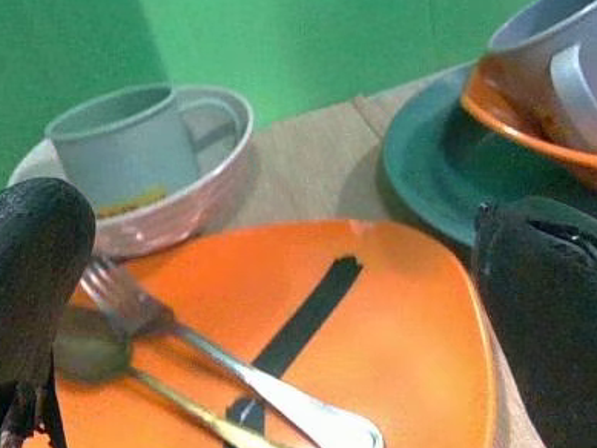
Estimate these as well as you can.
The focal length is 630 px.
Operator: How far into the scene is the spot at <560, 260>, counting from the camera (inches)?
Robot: 3.2 inches
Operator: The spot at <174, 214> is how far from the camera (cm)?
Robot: 33.0 centimeters
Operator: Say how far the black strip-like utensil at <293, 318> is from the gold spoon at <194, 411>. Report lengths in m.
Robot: 0.070 meters
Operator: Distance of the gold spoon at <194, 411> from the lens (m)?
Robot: 0.275 meters
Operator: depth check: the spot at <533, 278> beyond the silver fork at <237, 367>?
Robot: no
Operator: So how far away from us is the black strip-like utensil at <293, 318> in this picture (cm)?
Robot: 31.9 centimeters
